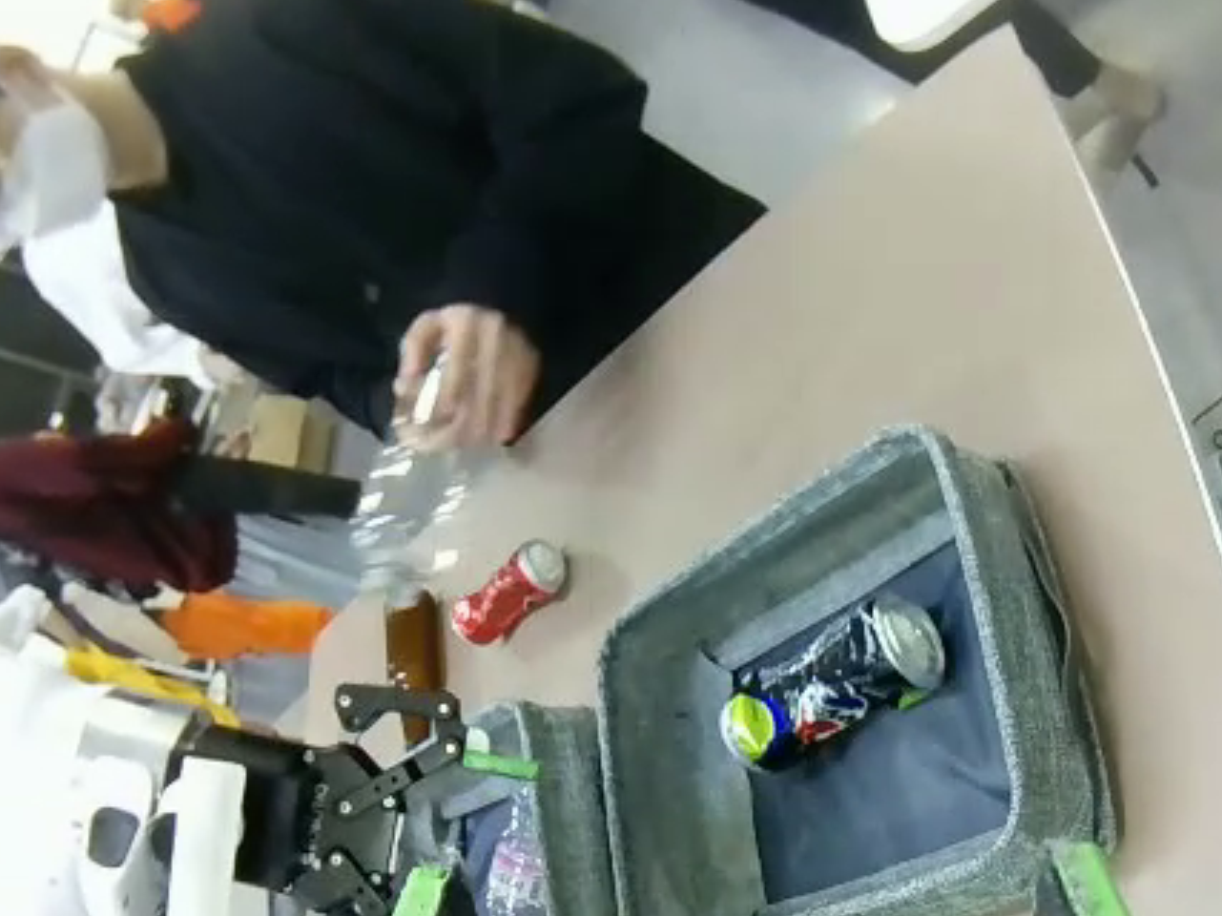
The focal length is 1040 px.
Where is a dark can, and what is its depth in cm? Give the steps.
Location: (877, 656)
Endpoints: (810, 648), (854, 725)
Span in pixels = sqrt((854 - 810)^2 + (725 - 648)^2) = 89 px
True span: about 4.8 cm
Depth = focal length * true span / span in pixels = 1040 * 4.8 / 89 = 56.1 cm
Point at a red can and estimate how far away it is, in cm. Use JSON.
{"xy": [533, 576], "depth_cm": 85.4}
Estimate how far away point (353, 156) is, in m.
0.79
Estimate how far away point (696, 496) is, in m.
0.76
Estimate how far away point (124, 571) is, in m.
2.16
